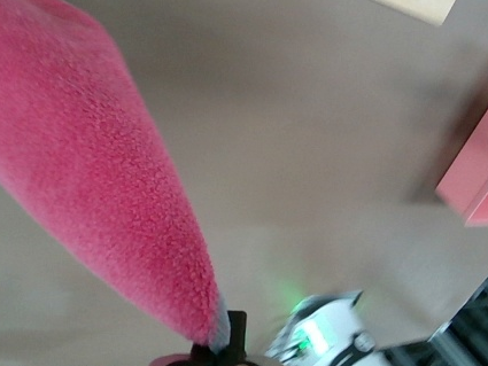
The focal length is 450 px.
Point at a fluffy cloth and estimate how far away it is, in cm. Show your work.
Pixel: (23, 77)
Edge pixels: (12, 195), (130, 78)
Size in pixels = √((130 - 12)² + (195 - 78)²) = 166 px
True size ≈ 5.9 cm
Depth = focal length × true size / size in pixels = 450 × 5.9 / 166 = 16.0 cm
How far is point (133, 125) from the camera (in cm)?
15.2
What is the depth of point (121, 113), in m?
0.154
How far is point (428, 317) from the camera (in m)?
1.427
